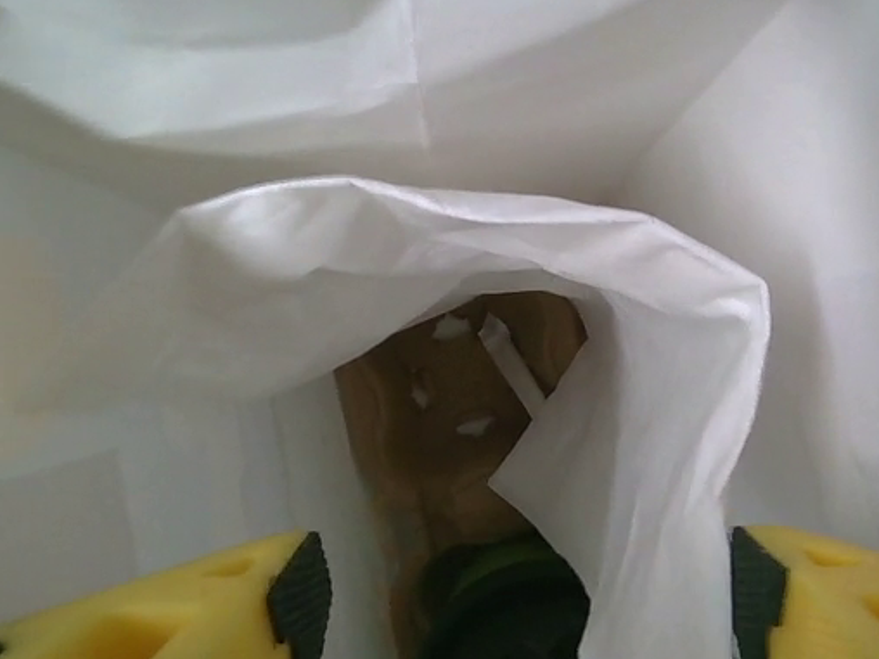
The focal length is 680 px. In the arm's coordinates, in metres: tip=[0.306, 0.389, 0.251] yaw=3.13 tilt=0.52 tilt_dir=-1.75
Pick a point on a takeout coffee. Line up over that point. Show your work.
Takeout coffee: at (490, 652)
Spot straight below the gripper: (477, 416)
Offset right in the image ≈ 0.000 m
Offset up in the image ≈ -0.060 m
Image right, in the arm's axes = (cos(yaw), sin(yaw)) = (cos(3.13), sin(3.13)) = (-1.000, 0.012)
Image up, in the arm's axes = (-sin(yaw), cos(yaw)) = (-0.012, -1.000)
Move = offset right × image right + offset up × image up = 0.000 × (-1.000, 0.012) + (-0.060) × (-0.012, -1.000) = (0.001, 0.060) m
New position = tip + move = (0.306, 0.389) + (0.001, 0.060) = (0.307, 0.449) m
Distance to move = √(0.001² + 0.060²) = 0.060 m
Lined up already (within 0.02 m)? 0.060 ≥ 0.02, so no
